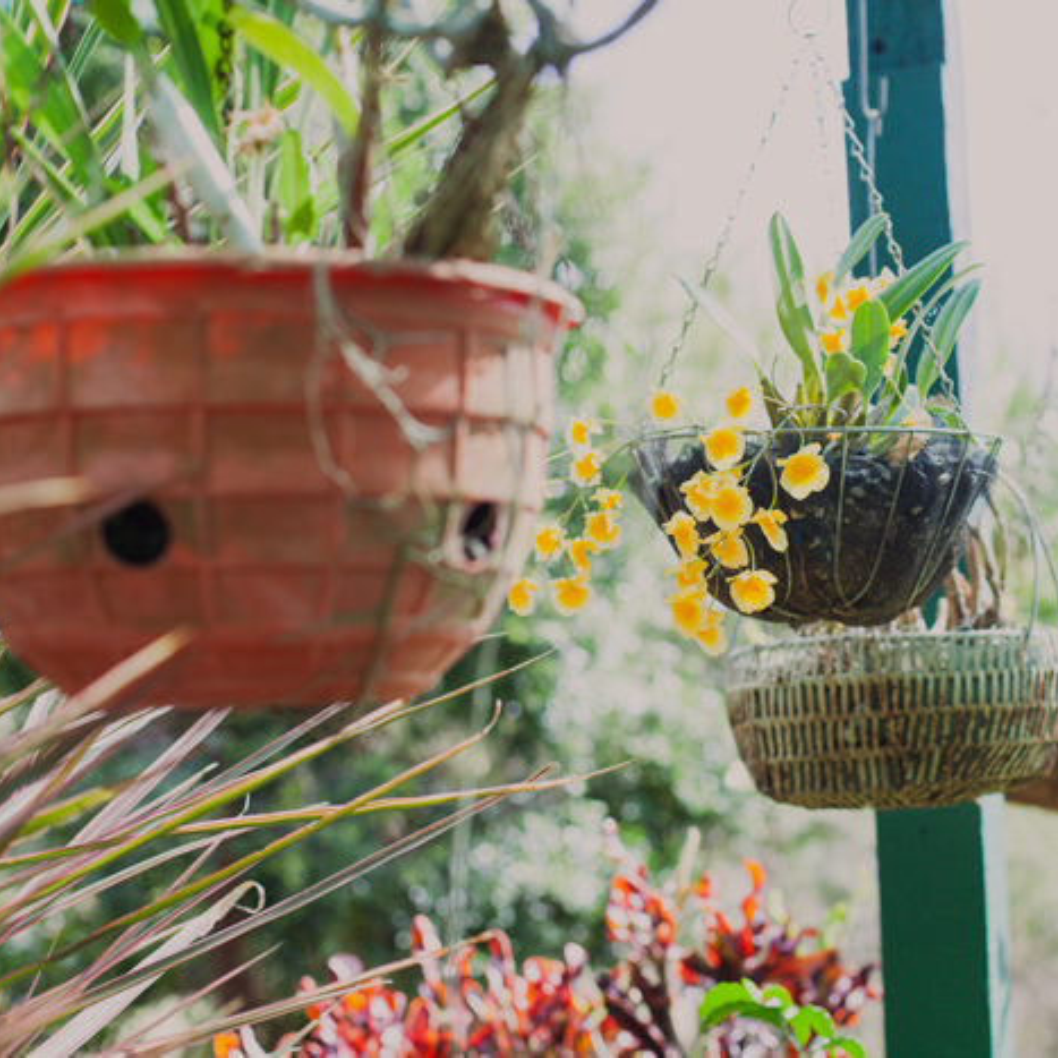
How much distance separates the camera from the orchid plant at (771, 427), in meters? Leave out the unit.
1.446

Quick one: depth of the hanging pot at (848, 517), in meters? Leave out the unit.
1.326

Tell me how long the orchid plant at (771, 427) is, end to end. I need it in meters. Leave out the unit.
0.477

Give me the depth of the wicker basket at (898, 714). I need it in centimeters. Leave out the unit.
148.0

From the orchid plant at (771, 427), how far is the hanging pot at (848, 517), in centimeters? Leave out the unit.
15.8

